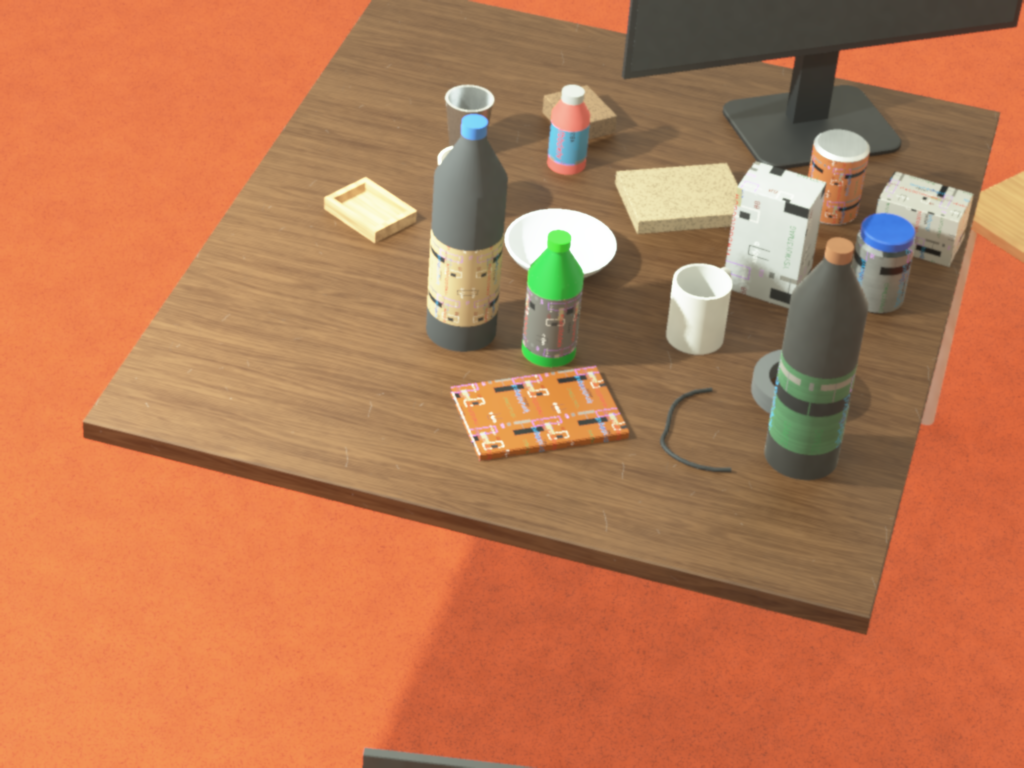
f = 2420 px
| the box seen at (x=773, y=232) depth from viewpoint | 3.1 meters. |
| depth at point (x=293, y=88) | 5.0 meters. |
| the bottle seen at (x=817, y=367)/the tray seen at (x=370, y=210) farther from lens | The tray. |
| measured distance the tray seen at (x=370, y=210) to the box seen at (x=773, y=232) | 0.5 meters. |
| estimated depth of point (x=510, y=444) | 2.9 meters. |
| depth to point (x=842, y=423) | 2.8 meters. |
| which nearer point (x=422, y=310) or point (x=625, y=692) | Point (x=422, y=310). |
| point (x=778, y=451) z-depth | 2.8 meters. |
